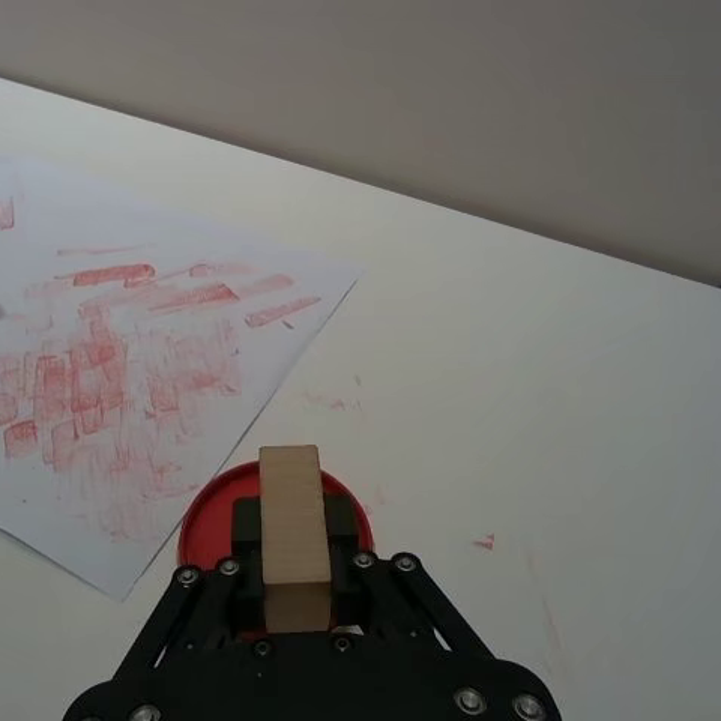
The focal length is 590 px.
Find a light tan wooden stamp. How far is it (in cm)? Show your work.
Position in the image: (293, 532)
Opposite edges: (262, 539), (327, 537)
Span in pixels = √((327 - 262)² + (539 - 537)²) = 65 px
Real span ≈ 1.6 cm
Depth = focal length · real span / span in pixels = 590 · 1.6 / 65 = 14.5 cm
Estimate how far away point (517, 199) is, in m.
0.368
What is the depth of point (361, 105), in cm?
37.9
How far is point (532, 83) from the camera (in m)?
0.330
